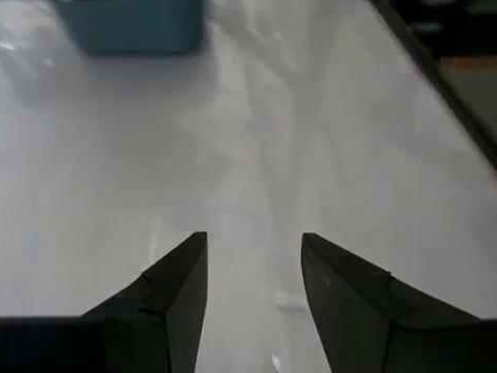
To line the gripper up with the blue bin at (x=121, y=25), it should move 10.5 centimetres left and 9.1 centimetres up.
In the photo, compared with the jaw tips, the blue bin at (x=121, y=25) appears higher.
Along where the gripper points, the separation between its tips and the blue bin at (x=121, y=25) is 24.1 centimetres.
